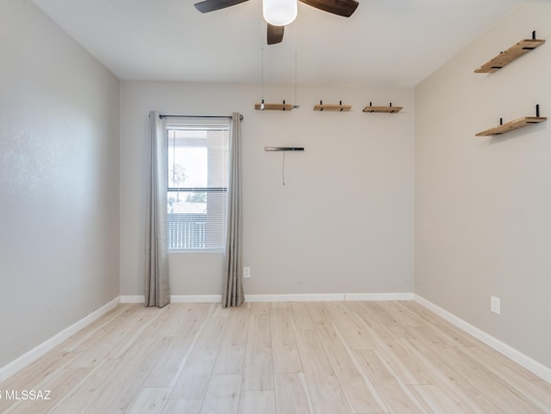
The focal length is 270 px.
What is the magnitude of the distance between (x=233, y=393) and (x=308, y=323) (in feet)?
3.86

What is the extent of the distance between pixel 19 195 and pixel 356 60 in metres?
3.11

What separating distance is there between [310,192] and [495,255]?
1.87 meters

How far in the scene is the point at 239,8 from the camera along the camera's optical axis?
78.7 inches

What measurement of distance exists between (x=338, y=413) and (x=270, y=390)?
431mm

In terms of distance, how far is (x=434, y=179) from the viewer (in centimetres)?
296

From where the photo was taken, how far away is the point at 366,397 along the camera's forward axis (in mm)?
1608

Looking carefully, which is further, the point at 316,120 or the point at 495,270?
the point at 316,120

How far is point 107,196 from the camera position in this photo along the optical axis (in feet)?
9.68

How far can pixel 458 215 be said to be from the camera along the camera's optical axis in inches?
102

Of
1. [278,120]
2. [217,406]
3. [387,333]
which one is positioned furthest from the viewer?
[278,120]

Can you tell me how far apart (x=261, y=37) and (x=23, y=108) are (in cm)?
192

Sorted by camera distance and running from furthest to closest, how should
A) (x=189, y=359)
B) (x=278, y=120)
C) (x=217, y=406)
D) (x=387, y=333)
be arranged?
(x=278, y=120) > (x=387, y=333) > (x=189, y=359) > (x=217, y=406)

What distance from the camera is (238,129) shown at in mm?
3163

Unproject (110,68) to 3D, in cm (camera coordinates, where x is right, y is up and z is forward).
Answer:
(-181, 152, 292)

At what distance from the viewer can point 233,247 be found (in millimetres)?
3120

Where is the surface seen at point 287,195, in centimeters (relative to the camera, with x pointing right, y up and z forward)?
(15, 14, 328)

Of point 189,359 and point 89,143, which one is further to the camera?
point 89,143

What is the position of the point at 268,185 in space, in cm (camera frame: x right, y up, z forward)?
(-8, 26, 326)

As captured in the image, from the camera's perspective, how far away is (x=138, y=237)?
3205mm

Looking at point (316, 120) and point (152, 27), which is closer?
point (152, 27)

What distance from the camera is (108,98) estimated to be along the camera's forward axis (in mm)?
2973

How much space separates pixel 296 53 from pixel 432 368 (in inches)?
114
